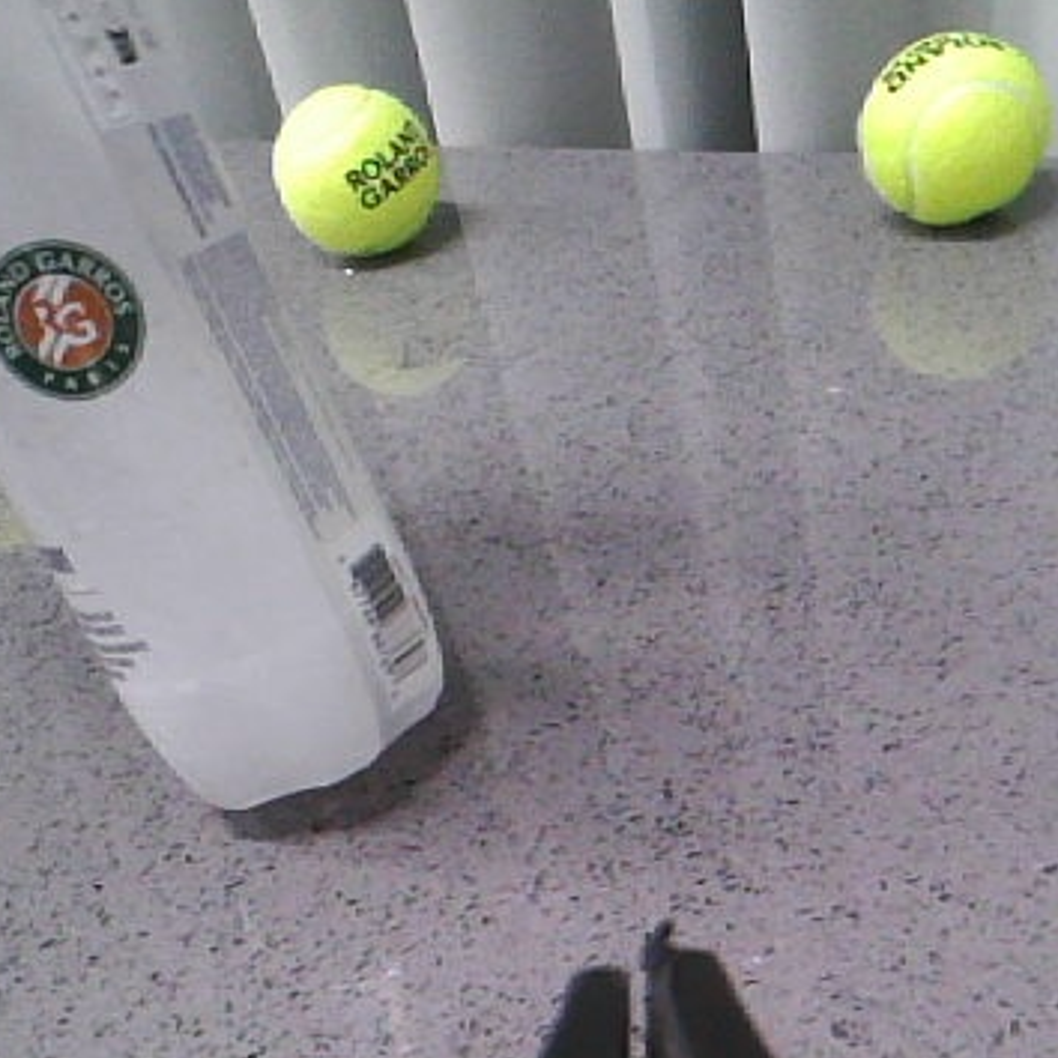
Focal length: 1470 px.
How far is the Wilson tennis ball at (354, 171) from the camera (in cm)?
60.3
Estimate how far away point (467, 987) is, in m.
0.305
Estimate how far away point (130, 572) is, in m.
0.281
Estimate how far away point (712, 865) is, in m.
0.321
